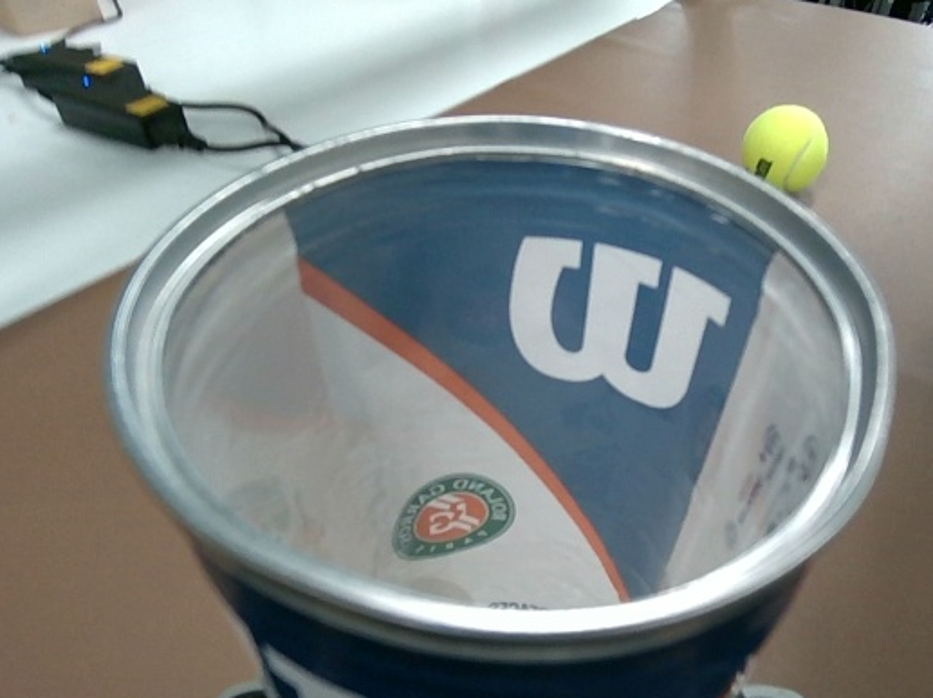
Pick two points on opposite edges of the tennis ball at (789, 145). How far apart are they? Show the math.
Physical span ≈ 6.6 cm
Opposite edges: (750, 126), (824, 163)
Span in the image = √((824 - 750)² + (163 - 126)²) = 83 px
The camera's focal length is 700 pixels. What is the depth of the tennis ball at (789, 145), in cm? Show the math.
Depth = focal length · physical span / span in the image = 700 · 6.6 / 83 = 55.7 cm
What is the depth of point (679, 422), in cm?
12.8
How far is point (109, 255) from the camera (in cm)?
48.6
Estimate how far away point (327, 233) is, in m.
0.11
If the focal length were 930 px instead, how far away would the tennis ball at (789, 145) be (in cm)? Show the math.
Depth = focal length · physical span / span in the image = 930 · 6.6 / 83 = 74.0 cm
